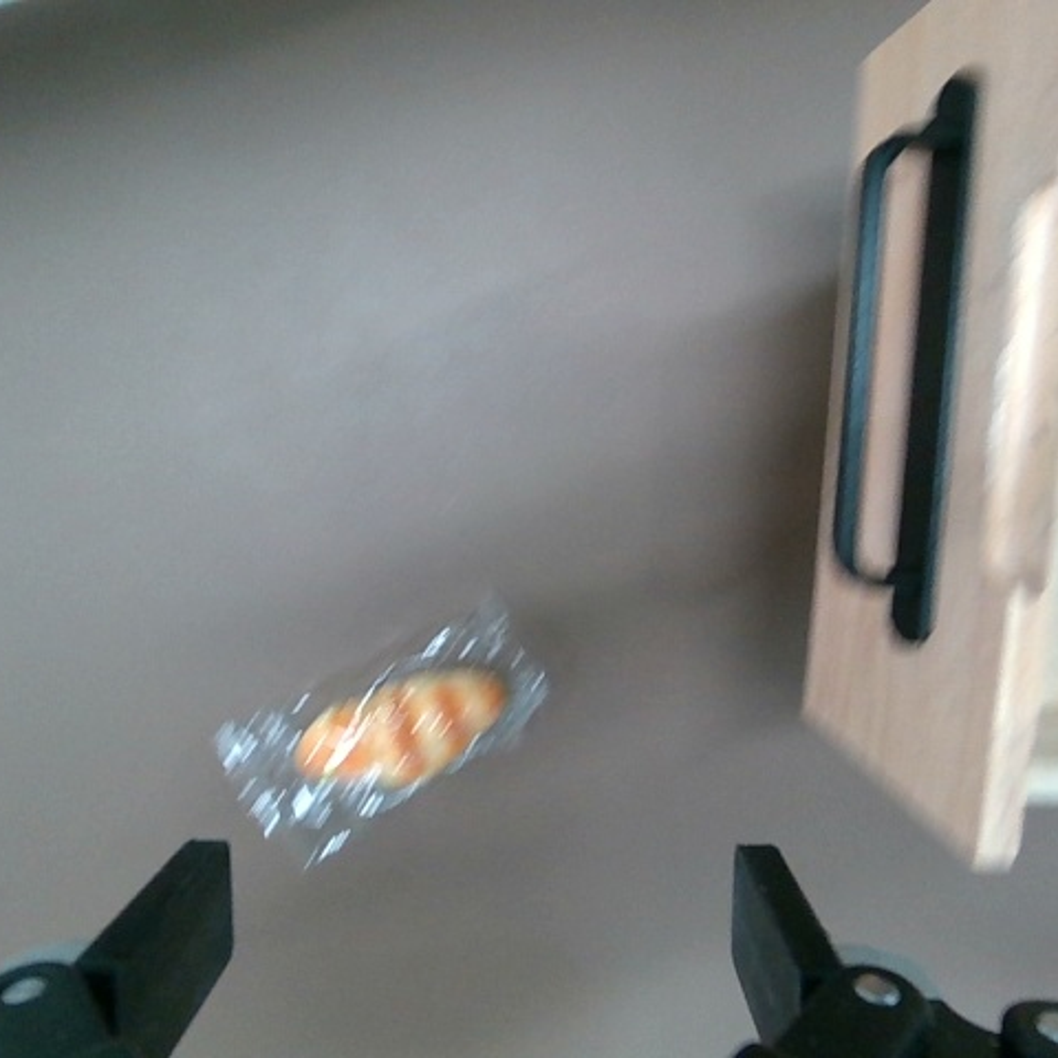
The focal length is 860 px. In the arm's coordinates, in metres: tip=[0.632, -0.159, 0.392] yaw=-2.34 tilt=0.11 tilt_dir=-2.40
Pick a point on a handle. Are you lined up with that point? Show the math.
Handle: pixel (946, 137)
Going straight down, the gripper lands at: (453, 521)
Error right in the image ≈ 0.181 m
Error up in the image ≈ 0.168 m
Image right, in the arm's axes = (cos(yaw), sin(yaw)) = (cos(-2.34), sin(-2.34)) = (-0.696, -0.718)
Image up, in the arm's axes = (-sin(yaw), cos(yaw)) = (0.718, -0.696)
Move = error right × image right + error up × image up = 0.181 × (-0.696, -0.718) + 0.168 × (0.718, -0.696) = (-0.005, -0.247) m
New position = tip + move = (0.632, -0.159) + (-0.005, -0.247) = (0.627, -0.406) m
Length of the move = √((-0.005)² + (-0.247)²) = 0.247 m
Lined up (within 0.02 m)? 0.247 ≥ 0.02, so no
